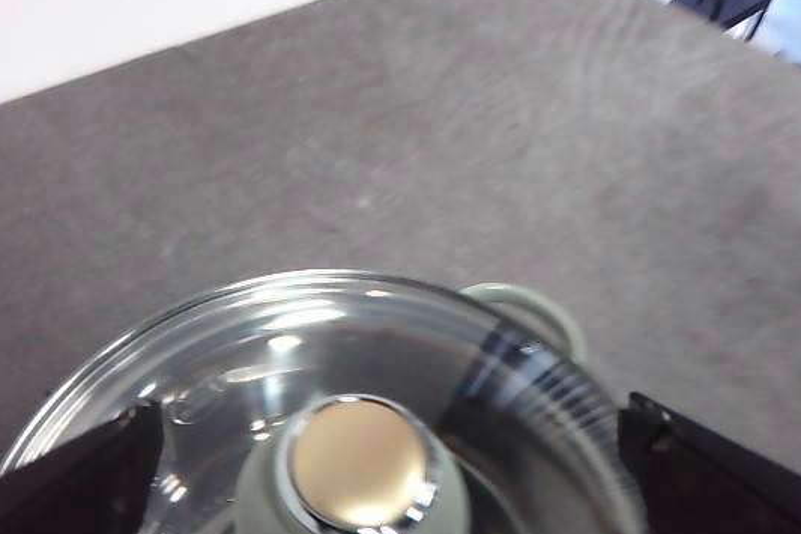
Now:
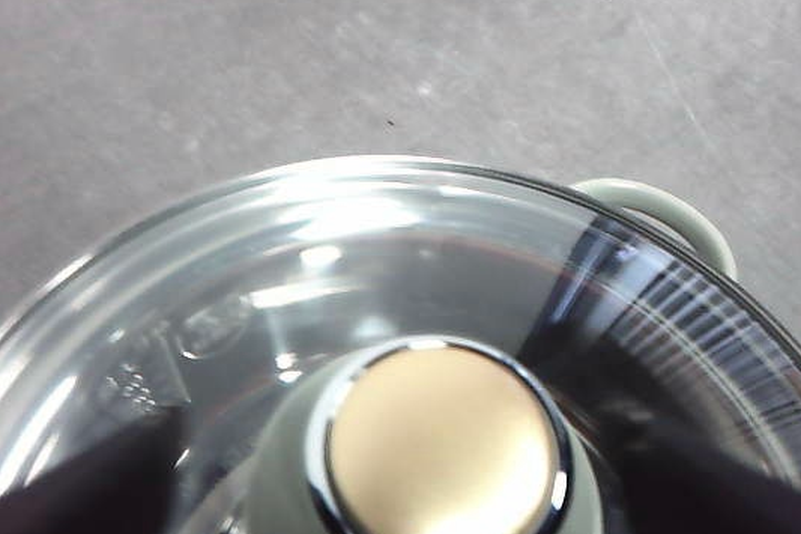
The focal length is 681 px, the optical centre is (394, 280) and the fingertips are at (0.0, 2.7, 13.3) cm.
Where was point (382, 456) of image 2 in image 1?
[326, 469]
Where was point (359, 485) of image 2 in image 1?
[310, 482]
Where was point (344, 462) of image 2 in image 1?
[300, 469]
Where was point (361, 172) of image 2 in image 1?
[310, 281]
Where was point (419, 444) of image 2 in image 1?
[349, 462]
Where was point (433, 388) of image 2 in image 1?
[358, 429]
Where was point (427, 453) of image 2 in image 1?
[354, 467]
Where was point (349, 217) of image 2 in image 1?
[302, 315]
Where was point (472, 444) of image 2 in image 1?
[381, 461]
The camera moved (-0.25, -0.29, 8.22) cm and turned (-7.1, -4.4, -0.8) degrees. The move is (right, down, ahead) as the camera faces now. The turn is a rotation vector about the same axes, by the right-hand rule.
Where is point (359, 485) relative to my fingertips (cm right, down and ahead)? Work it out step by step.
Same point in image 1: (310, 482)
Lens distortion: small
Without the rotation = (310, 482) rotated by (7.1, 4.4, 0.8) degrees = (362, 391)
Parallax in y = 391 - 485 = -94 px
Pixels from centre = 391 - 280 = 111 px
Depth = (focal length * move down - pixels from centre * move ahead) / parallax = (681 * (-0.29) - 111 * 8.22) / (-94) = (-197.49 - 912.42) / (-94) = -1109.91 / (-94) = 11.8 cm
Right of the camera = (x - centre x) * depth / focal length = (359 - 394) * 11.8 / 681 = -0.6 cm
Down from the camera = (y - centre y) * depth / focal length = (485 - 280) * 11.8 / 681 = 3.6 cm
From the fingertips = (right, down, depth) - fingertips = (-0.6, 3.6, 11.8) - (0.0, 2.7, 13.3) = (-0.6, 0.9, -1.5) cm
Between the fingers? yes
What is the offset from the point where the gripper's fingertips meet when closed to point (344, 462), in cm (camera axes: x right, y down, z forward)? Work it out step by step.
Same point in image 1: (300, 469)
Lens distortion: small
Without the rotation = (300, 469) rotated by (7.1, 4.4, 0.8) degrees = (353, 379)
Parallax in y = 379 - 462 = -83 px
Pixels from centre = 379 - 280 = 99 px
Depth = (focal length * move down - pixels from centre * move ahead) / parallax = (681 * (-0.29) - 99 * 8.22) / (-83) = (-197.49 - 813.78) / (-83) = -1011.27 / (-83) = 12.2 cm
Right of the camera = (x - centre x) * depth / focal length = (344 - 394) * 12.2 / 681 = -0.9 cm
Down from the camera = (y - centre y) * depth / focal length = (462 - 280) * 12.2 / 681 = 3.3 cm
From the fingertips = (right, down, depth) - fingertips = (-0.9, 3.3, 12.2) - (0.0, 2.7, 13.3) = (-0.9, 0.6, -1.1) cm
Between the fingers? yes
